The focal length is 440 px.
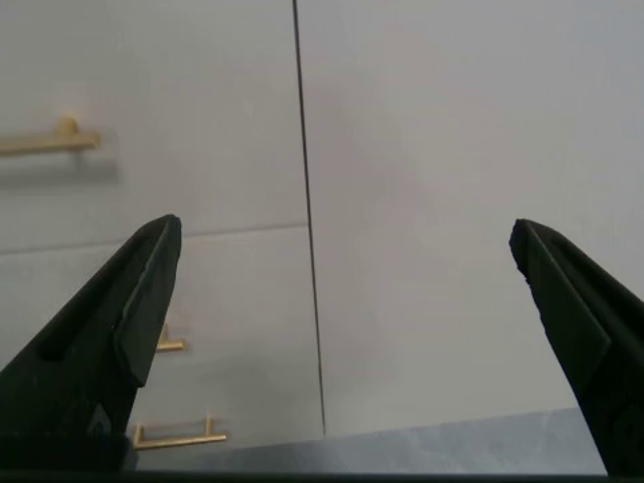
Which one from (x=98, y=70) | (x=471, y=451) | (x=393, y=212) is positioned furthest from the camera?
(x=471, y=451)

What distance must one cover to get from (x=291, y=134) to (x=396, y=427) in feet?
2.082

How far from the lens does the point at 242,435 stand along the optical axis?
0.728 m

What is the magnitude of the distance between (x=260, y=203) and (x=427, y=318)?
0.280 metres

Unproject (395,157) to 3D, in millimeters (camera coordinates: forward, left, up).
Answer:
(355, -59, 67)

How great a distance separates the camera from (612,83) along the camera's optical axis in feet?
1.054

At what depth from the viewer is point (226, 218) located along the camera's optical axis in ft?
1.237

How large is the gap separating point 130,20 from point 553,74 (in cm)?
28.0

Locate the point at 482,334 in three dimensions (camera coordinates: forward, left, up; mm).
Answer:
(595, -216, -126)

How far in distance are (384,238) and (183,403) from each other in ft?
1.300

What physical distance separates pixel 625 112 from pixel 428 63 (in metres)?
0.171

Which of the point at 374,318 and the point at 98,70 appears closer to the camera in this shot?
the point at 98,70

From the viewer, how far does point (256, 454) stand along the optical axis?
765 millimetres

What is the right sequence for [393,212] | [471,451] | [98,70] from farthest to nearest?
[471,451] → [393,212] → [98,70]

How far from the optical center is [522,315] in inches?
22.40

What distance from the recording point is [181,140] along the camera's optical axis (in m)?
0.318

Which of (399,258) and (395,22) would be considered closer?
(395,22)

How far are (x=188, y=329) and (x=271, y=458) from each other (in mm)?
394

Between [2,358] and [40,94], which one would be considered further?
[2,358]

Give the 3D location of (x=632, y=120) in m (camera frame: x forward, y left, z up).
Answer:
(0.349, -0.246, 0.096)

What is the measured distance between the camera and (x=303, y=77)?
0.295 m

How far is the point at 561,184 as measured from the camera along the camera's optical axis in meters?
0.398

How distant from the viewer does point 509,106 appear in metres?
0.329
